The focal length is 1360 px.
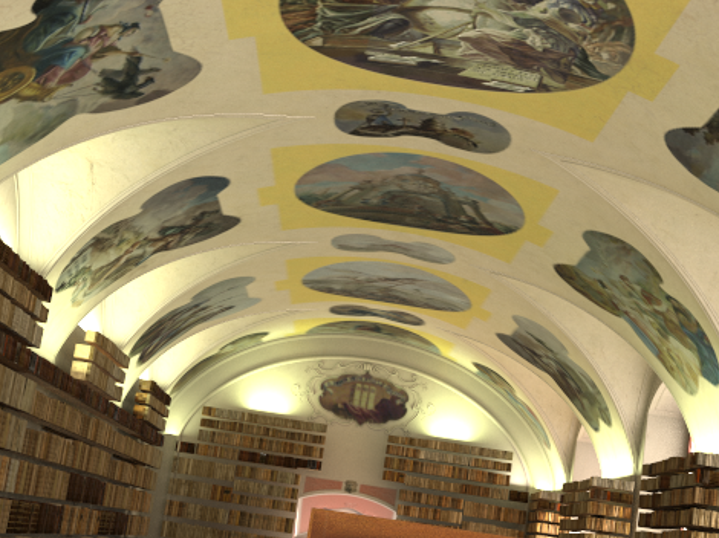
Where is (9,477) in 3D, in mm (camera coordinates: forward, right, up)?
(18843, -4852, -2898)

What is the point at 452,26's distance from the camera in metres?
14.9

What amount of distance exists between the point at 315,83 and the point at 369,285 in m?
13.7

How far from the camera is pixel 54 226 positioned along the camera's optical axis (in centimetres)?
1984

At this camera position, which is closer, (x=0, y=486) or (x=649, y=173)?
(x=649, y=173)

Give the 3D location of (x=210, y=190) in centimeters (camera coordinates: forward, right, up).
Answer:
(2107, -232, 122)

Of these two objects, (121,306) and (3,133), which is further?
(121,306)

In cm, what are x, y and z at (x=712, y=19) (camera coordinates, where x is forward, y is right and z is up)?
(1278, 333, 236)

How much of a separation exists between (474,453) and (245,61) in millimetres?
22160

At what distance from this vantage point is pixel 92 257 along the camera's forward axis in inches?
836

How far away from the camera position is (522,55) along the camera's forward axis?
1531 centimetres

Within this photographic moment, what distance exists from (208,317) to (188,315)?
134 centimetres

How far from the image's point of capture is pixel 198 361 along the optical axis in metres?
35.7

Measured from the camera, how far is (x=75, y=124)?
16.0 metres

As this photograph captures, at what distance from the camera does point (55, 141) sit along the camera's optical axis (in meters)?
16.1

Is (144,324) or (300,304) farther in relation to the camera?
(300,304)

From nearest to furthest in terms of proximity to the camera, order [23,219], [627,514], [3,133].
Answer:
1. [3,133]
2. [23,219]
3. [627,514]

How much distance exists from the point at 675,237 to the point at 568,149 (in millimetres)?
2445

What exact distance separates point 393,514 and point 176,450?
6.17 metres

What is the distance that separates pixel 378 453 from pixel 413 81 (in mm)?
21625

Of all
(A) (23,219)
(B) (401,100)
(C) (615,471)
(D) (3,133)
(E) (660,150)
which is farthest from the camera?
(C) (615,471)

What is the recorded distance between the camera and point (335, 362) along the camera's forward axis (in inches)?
1480

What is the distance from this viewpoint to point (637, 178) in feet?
57.6
